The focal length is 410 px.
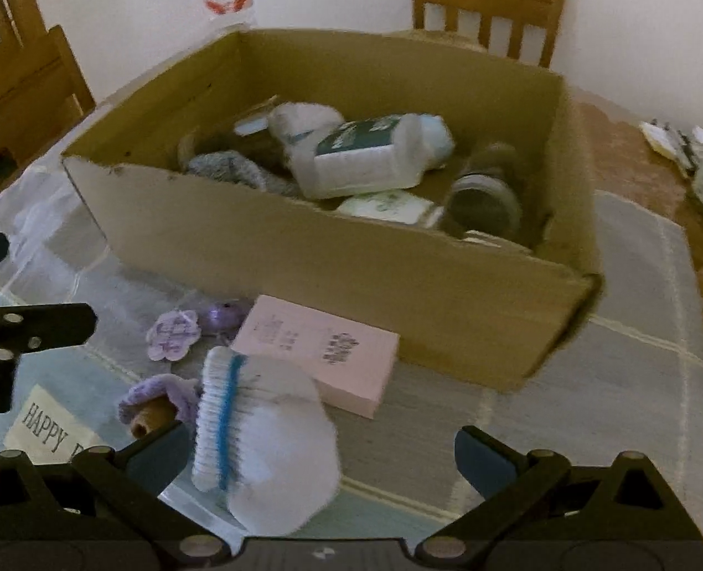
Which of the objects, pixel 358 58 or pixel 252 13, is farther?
pixel 252 13

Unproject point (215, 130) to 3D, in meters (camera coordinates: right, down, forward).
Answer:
(-0.108, -0.128, 0.303)

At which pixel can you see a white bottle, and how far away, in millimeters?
[366,154], 255 millimeters

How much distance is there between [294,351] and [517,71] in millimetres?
255

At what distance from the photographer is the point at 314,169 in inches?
10.65

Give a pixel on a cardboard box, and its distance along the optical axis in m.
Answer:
[338, 262], 0.173 m

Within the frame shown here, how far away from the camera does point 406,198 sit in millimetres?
278

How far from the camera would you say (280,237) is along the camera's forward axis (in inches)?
6.89

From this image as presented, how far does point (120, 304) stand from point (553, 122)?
0.345 m

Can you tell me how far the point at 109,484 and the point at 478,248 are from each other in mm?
129

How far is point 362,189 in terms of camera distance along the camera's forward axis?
0.274m

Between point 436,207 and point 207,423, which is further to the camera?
point 436,207

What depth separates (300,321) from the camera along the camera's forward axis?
0.209 metres

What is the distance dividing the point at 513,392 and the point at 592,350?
6.8 cm

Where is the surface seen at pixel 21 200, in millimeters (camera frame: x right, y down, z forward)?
(-365, -109, 341)

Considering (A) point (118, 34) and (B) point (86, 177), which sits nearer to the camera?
(B) point (86, 177)

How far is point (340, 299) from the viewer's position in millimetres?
195

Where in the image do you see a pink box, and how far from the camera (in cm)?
[321,356], 19.6 cm

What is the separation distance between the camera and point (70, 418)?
0.653 feet

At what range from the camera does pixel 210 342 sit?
0.234m
